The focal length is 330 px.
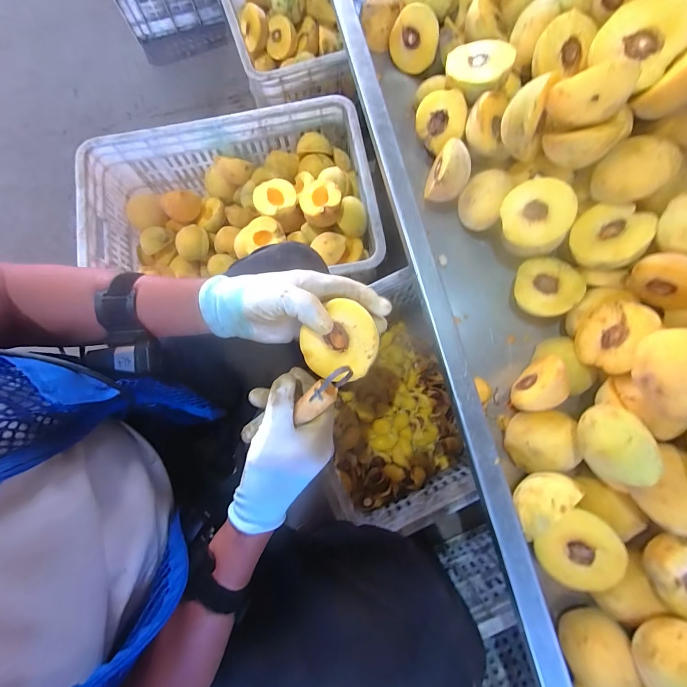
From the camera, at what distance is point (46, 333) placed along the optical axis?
309 mm

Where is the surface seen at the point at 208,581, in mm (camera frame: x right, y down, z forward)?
(-118, 207, 285)

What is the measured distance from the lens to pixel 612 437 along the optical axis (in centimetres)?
28.7

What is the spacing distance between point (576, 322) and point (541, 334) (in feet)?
0.15

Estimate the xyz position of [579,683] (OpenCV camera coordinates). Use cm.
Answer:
(22.8, 32.8, 31.6)

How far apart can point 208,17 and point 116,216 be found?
31.01 inches

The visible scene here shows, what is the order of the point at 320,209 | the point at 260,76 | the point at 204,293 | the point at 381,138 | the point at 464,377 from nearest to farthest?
1. the point at 204,293
2. the point at 464,377
3. the point at 381,138
4. the point at 320,209
5. the point at 260,76

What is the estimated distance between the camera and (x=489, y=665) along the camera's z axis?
0.67 m

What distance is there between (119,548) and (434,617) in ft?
0.88

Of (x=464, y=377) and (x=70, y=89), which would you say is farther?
(x=70, y=89)

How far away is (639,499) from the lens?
0.31 meters

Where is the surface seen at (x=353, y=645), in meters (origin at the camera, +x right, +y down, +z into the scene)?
(0.009, 0.253, 0.274)

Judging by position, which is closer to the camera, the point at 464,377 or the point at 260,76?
the point at 464,377

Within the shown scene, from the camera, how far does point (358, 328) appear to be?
12.36 inches

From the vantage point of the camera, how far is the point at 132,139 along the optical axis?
0.62m

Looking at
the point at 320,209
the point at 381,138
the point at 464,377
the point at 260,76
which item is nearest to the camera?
the point at 464,377

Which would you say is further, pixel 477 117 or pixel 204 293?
pixel 477 117

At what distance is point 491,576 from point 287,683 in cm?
43.3

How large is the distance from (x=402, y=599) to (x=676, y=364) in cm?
31.2

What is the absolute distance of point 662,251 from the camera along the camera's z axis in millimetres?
326

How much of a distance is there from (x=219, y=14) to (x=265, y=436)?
4.359 ft

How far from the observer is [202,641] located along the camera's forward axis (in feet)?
0.91

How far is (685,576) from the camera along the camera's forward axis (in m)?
0.29
